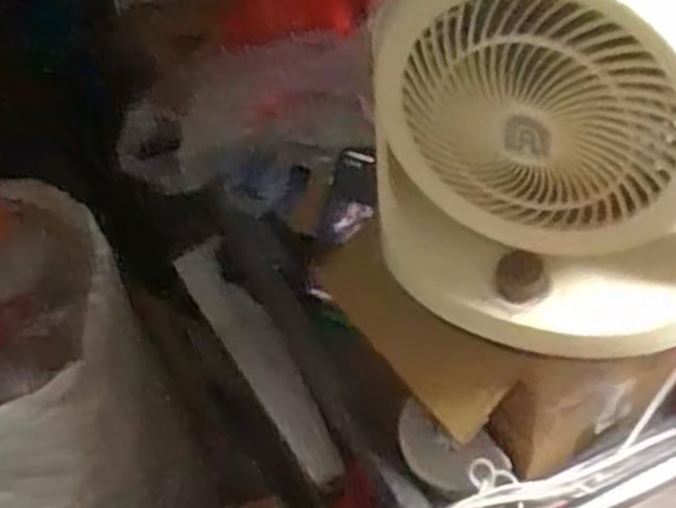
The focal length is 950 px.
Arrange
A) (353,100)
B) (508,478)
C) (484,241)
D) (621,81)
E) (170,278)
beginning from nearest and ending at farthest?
(621,81)
(484,241)
(508,478)
(353,100)
(170,278)

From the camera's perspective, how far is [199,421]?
125.5 centimetres

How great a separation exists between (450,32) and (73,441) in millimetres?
587

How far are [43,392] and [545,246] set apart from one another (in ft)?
1.596

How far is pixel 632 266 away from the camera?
2.033 ft

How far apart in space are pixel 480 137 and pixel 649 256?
5.95 inches

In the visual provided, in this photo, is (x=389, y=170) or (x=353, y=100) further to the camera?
(x=353, y=100)

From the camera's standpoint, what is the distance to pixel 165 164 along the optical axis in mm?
967

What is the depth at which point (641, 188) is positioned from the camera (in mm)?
554

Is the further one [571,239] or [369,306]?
[369,306]

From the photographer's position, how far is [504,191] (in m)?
0.590

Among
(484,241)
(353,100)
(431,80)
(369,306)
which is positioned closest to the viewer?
(431,80)

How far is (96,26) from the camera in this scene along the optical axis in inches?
40.37

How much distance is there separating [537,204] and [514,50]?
0.111 metres

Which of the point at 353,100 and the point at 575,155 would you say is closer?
the point at 575,155

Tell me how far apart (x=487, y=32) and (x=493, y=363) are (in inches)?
9.52

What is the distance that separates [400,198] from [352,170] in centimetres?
19.7

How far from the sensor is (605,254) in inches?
24.03

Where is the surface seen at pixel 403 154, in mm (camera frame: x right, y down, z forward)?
(44, -66, 627)

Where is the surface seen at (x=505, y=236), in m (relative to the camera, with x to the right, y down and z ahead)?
(0.111, -0.011, 0.625)

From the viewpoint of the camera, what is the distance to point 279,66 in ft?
2.812

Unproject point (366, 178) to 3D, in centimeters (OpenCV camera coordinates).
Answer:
(2.6, -6.9, 86.9)

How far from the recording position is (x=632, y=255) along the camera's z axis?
618mm
